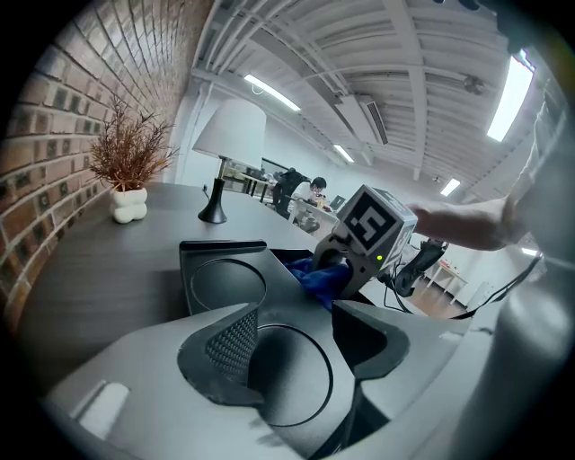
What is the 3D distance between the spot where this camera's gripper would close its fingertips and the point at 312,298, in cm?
6.7

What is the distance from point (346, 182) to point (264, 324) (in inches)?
184.77

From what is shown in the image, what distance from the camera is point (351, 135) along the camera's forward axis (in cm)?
268.4

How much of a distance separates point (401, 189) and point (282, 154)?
3.54m

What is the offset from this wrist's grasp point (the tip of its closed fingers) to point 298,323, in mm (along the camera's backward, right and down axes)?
(-15, 0, 42)

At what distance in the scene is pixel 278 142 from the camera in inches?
127.00

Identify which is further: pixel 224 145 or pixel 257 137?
pixel 257 137

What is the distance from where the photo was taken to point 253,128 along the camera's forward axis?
1.009ft

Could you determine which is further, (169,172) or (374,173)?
(374,173)

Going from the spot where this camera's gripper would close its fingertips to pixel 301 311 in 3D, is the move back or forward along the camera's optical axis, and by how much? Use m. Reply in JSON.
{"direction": "forward", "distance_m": 0.031}

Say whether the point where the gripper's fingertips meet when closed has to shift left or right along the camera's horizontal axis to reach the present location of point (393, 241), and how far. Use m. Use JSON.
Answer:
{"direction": "right", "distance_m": 0.099}

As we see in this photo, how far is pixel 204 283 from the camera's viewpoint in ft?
0.41

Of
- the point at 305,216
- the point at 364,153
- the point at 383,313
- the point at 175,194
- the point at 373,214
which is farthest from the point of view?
the point at 364,153

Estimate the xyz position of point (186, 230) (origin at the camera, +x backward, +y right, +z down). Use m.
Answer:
(-0.309, -0.278, -0.003)

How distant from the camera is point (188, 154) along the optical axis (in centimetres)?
230.6

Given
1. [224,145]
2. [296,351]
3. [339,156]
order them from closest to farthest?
[296,351], [224,145], [339,156]

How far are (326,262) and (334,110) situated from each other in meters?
3.09

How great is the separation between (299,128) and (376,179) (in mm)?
2683

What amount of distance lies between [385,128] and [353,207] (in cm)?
347.6

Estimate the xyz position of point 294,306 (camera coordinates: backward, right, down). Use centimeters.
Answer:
(-14.3, 0.4, 8.6)

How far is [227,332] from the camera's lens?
6.8cm

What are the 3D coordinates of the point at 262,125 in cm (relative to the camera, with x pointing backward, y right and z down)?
(-32.7, -8.1, -30.5)

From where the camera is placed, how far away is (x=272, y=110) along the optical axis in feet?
7.94

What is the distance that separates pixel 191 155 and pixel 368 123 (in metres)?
3.69

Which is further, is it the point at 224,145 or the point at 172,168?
the point at 172,168

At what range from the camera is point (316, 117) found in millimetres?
2580

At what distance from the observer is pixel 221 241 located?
0.19 m
